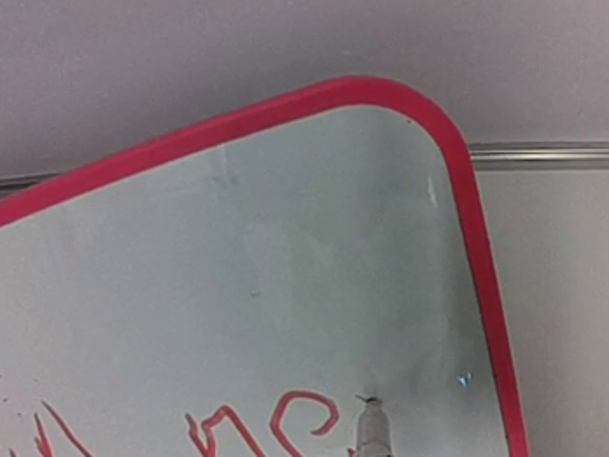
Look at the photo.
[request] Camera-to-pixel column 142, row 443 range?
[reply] 17 cm
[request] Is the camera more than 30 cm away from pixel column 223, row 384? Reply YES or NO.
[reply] NO
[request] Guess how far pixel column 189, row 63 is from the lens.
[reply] 52 cm
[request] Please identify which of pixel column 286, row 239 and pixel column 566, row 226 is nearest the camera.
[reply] pixel column 286, row 239
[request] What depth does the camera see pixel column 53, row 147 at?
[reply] 64 cm
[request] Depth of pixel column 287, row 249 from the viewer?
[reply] 14 cm
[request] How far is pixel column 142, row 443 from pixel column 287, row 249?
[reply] 8 cm
